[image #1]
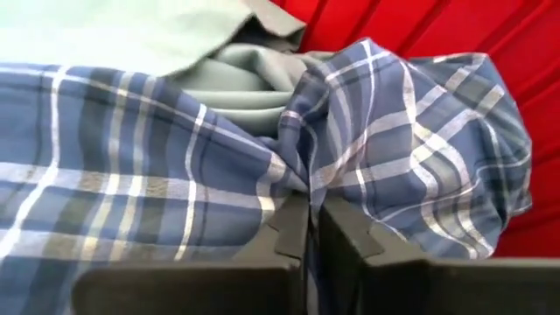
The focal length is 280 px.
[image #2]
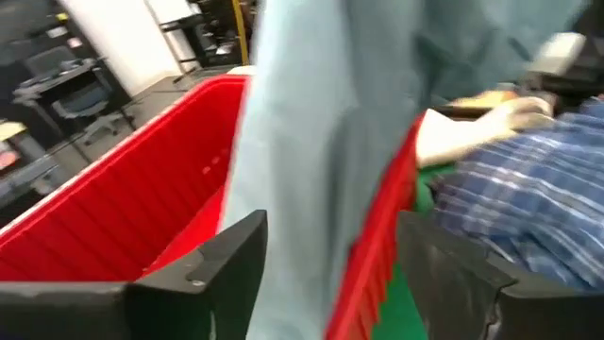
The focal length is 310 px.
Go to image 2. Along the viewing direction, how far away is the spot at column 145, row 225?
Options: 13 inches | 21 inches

21 inches

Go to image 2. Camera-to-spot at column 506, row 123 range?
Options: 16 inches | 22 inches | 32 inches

22 inches

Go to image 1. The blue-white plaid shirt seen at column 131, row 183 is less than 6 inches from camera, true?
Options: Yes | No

Yes

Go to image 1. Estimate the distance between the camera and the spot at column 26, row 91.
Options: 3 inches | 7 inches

3 inches

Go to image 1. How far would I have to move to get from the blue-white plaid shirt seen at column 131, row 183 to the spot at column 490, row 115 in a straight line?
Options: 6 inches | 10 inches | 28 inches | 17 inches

6 inches

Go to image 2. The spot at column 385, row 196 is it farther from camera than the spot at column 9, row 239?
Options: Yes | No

No

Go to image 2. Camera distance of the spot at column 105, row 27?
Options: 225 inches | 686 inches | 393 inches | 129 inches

129 inches

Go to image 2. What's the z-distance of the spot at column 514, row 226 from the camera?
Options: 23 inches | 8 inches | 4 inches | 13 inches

13 inches

